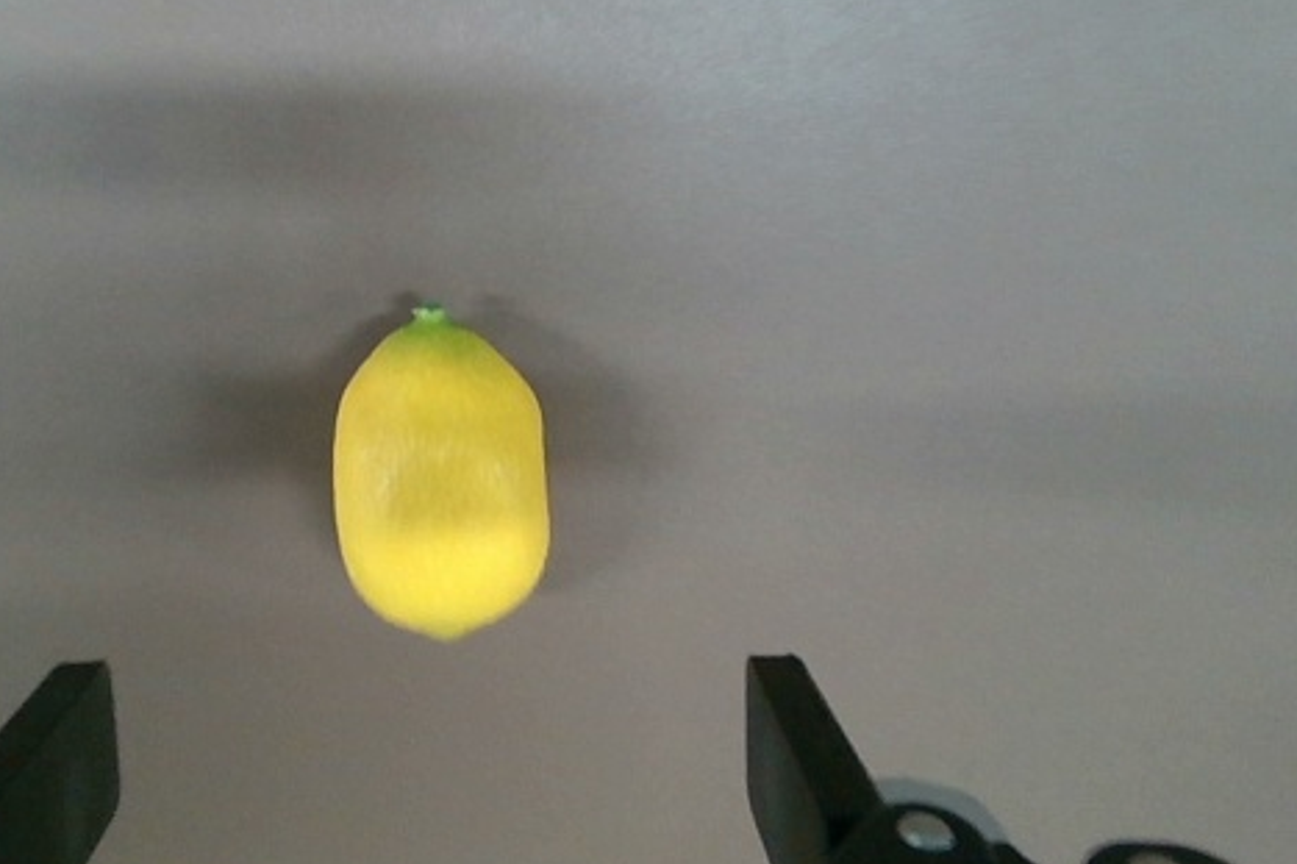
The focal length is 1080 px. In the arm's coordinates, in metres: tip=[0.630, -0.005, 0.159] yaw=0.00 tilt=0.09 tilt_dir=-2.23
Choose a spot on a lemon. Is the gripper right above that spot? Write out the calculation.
Lemon: pixel (437, 476)
Where the gripper would land: (484, 425)
Error right in the image ≈ -0.012 m
Error up in the image ≈ -0.011 m
Image right, in the arm's axes = (cos(yaw), sin(yaw)) = (cos(0.00), sin(0.00)) = (1.000, 0.000)
Image up, in the arm's axes = (-sin(yaw), cos(yaw)) = (0.000, 1.000)
Move = error right × image right + error up × image up = -0.012 × (1.000, 0.000) + (-0.011) × (0.000, 1.000) = (-0.012, -0.011) m
Target = tip + move = (0.630, -0.005) + (-0.012, -0.011) = (0.618, -0.016) m
Length of the move = √((-0.012)² + (-0.011)²) = 0.016 m
Lined up (within 0.02 m)? 0.016 < 0.02, so yes
